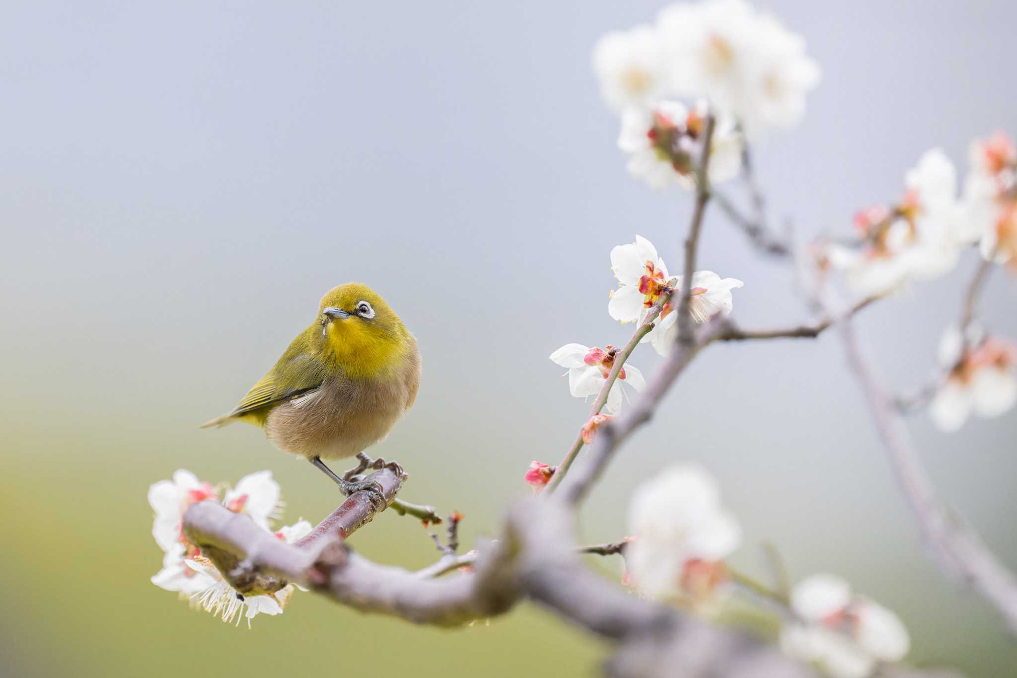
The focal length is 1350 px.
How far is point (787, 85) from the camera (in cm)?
18.8
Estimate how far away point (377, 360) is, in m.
0.44
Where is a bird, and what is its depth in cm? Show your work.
Position in the image: (337, 384)
Opposite edges: (289, 451), (391, 309)
Apparent span = sqrt((391 - 289)**2 + (451 - 309)**2) = 175 px
True span ~ 5.7 cm
Distance = focal length * true span / apparent span = 1350 * 5.7 / 175 = 44.0 cm
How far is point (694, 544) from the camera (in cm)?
17.3
